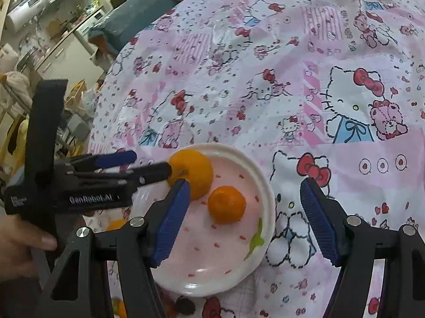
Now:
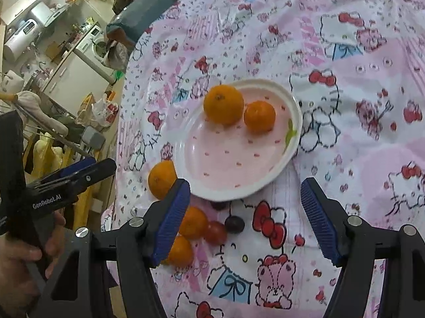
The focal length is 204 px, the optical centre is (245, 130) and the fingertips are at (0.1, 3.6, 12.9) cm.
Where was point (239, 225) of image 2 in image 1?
[190, 307]
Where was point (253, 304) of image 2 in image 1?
out of view
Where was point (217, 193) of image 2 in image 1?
[168, 277]
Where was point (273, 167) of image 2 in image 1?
[231, 272]
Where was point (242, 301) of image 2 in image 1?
out of view
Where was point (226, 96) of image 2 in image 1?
[191, 170]
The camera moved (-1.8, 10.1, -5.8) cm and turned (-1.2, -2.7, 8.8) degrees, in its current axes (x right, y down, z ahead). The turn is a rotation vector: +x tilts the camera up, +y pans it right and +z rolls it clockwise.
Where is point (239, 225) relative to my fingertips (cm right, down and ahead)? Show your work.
Match in image 1: (190, 307)
Lens distortion: too large to triangulate
Depth by eye ~ 22.5 cm
Right of the camera ~ -0.7 cm
Down from the camera ~ 11.4 cm
From the fingertips = (right, down, depth) - fingertips = (-0.7, 11.4, 22.5) - (0.1, 3.6, 12.9) = (-0.8, 7.8, 9.6) cm
If I closed now, would that point be between the fingertips? no
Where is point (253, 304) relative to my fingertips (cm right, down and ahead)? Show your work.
Match in image 1: out of view, so can't triangulate
Depth by eye ~ 15.3 cm
Right of the camera ~ 0.9 cm
Down from the camera ~ 18.1 cm
From the fingertips = (right, down, depth) - fingertips = (0.9, 18.1, 15.3) - (0.1, 3.6, 12.9) = (0.8, 14.5, 2.4) cm
If I closed now, would that point be between the fingertips? no
